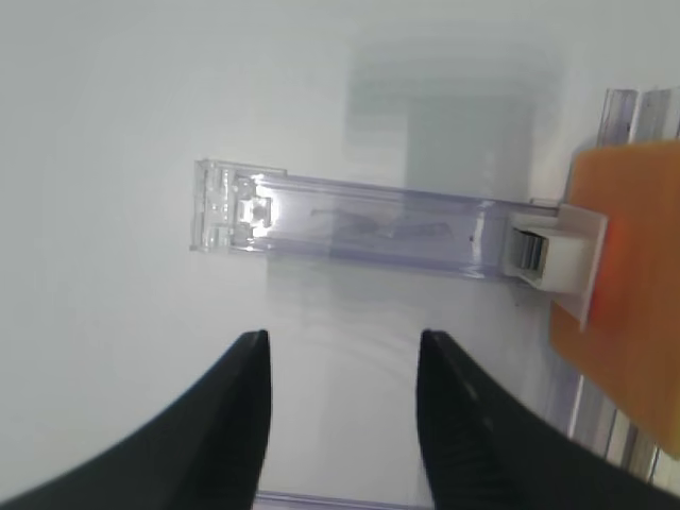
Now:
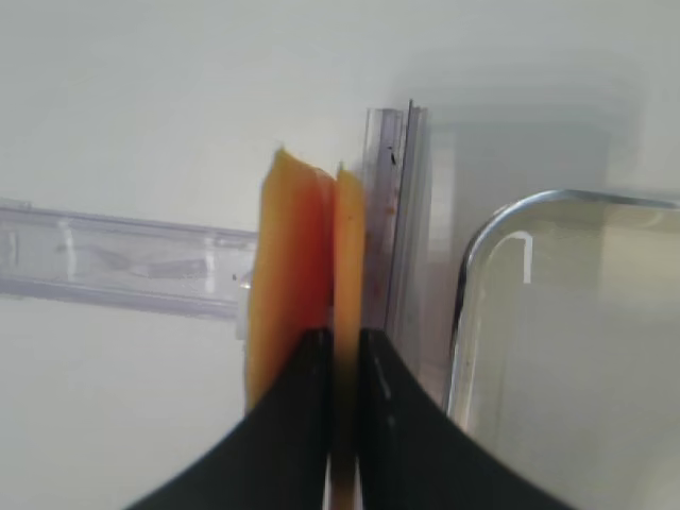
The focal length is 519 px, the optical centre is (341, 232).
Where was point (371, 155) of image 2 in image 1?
[607, 131]
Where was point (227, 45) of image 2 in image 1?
[485, 29]
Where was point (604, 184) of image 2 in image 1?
out of view
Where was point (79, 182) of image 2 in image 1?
[334, 152]
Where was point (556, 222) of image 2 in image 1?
out of view
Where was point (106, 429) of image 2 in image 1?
[344, 373]
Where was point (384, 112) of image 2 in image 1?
[624, 92]
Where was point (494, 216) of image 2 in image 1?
out of view
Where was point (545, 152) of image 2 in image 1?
out of view
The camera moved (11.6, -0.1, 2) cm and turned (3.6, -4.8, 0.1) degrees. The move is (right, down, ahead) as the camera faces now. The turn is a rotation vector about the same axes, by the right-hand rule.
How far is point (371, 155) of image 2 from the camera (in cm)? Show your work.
Same point in image 1: (607, 131)
Lens distortion: small
With the camera's turn undone = (607, 131) rotated by (-3.6, 4.8, -0.1) degrees = (661, 160)
Shift in x = 661 − 371 = 290 px
Pixels from centre = 661 − 341 = 320 px
Depth = (focal length × move right − pixels from centre × move ahead) ÷ shift = (519 × 11.6 − 320 × 2) ÷ 290 = (6020.4 − 640) ÷ 290 = 5380.4 ÷ 290 = 18.6 cm
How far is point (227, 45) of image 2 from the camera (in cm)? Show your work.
Same point in image 1: (485, 29)
Lens distortion: small
With the camera's turn undone = (485, 29) rotated by (-3.6, 4.8, -0.1) degrees = (529, 61)
Shift in x = 529 − 227 = 302 px
Pixels from centre = 529 − 341 = 188 px
Depth = (focal length × move right − pixels from centre × move ahead) ÷ shift = (519 × 11.6 − 188 × 2) ÷ 302 = (6020.4 − 376) ÷ 302 = 5644.4 ÷ 302 = 18.7 cm
